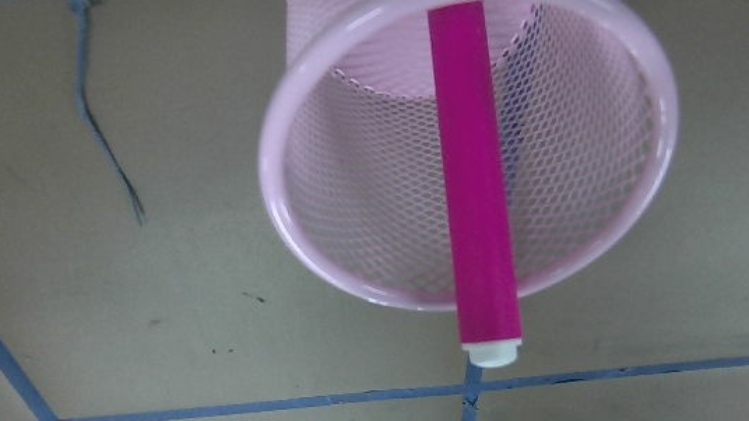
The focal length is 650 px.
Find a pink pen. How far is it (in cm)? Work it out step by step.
Location: (474, 181)
Endpoints: (444, 188), (504, 182)
Span in the image = sqrt((504 - 444)^2 + (188 - 182)^2) = 60 px
Physical span ≈ 1.3 cm
Distance from the camera = focal length * physical span / span in the image = 650 * 1.3 / 60 = 14.1 cm
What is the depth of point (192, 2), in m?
0.201
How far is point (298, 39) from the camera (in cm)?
15.3
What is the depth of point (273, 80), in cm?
22.5
